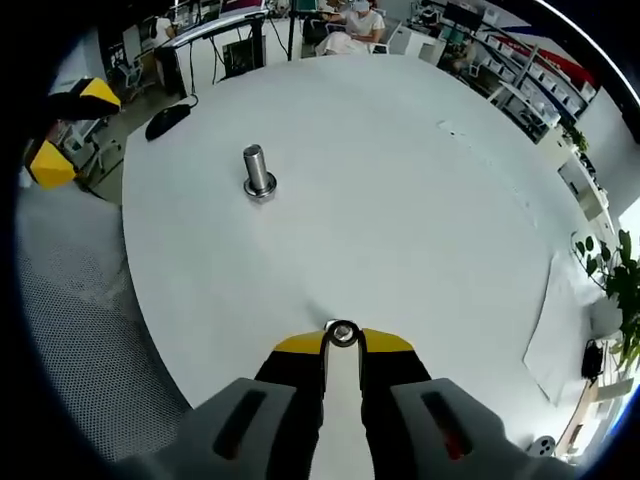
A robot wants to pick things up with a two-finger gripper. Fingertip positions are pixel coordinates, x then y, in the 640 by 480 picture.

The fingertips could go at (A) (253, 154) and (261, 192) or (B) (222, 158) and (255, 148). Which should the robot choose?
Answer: A

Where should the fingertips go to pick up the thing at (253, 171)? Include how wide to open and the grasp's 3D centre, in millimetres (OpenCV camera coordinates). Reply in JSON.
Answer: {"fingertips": [[238, 178], [276, 167]], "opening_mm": 41, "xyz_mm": [-80, -68, 202]}

